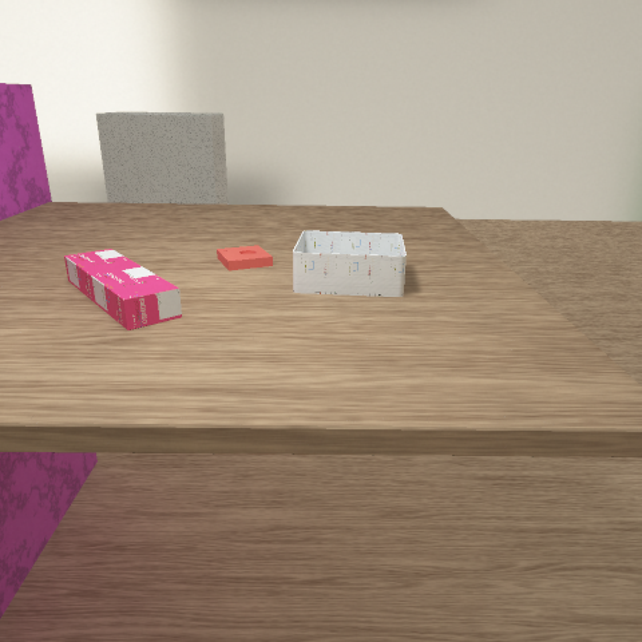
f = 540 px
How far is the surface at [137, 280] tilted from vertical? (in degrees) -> 90
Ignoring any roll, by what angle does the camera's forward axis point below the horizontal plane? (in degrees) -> 22
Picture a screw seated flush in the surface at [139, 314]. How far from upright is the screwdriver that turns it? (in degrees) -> 90
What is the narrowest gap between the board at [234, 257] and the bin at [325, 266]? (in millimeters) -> 51
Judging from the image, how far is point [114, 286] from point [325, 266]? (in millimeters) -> 280
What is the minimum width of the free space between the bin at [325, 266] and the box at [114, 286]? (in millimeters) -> 172
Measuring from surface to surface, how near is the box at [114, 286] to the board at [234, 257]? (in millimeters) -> 150
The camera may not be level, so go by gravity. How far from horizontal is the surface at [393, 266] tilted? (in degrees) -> 90
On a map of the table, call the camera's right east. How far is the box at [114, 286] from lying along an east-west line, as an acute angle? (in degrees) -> 51
